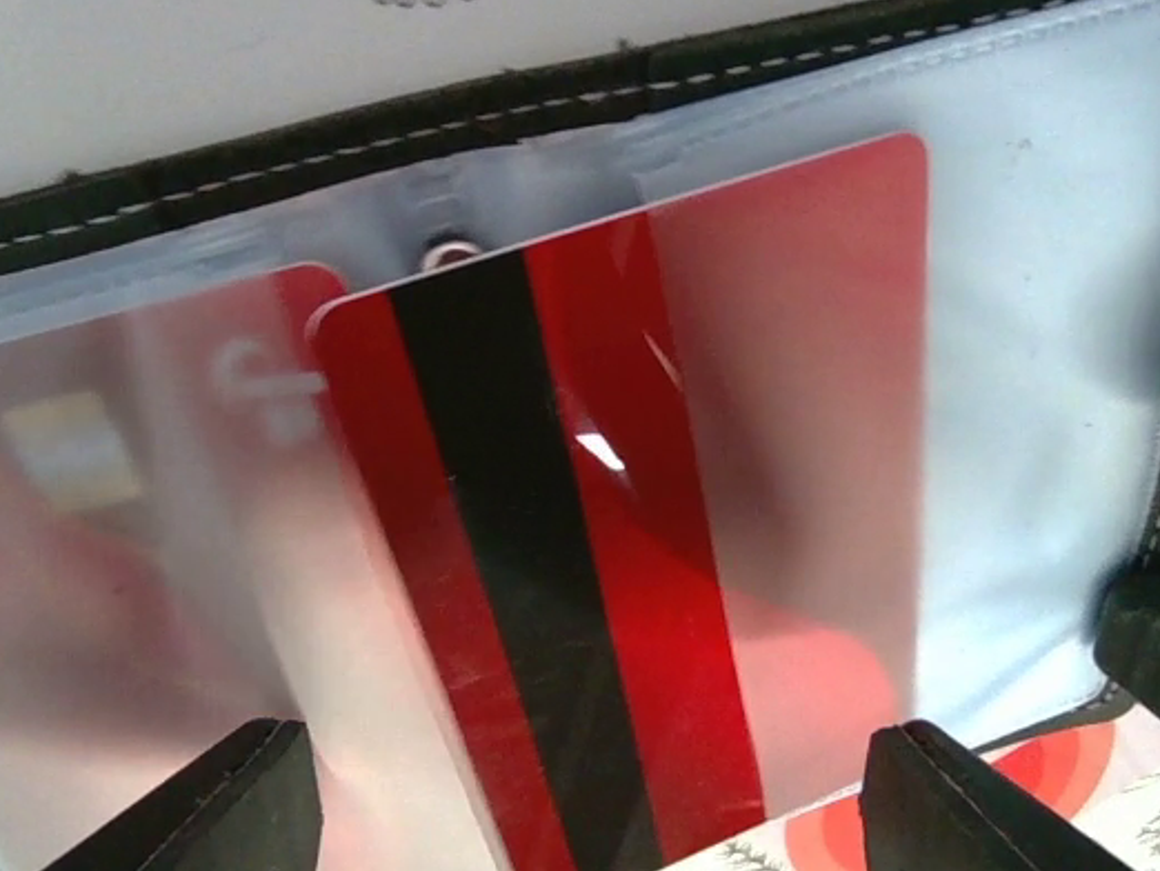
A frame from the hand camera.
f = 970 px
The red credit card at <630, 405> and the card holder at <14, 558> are 5.6 cm apart.
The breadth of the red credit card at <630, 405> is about 5.3 cm.
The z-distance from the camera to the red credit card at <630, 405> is 8.7 cm.
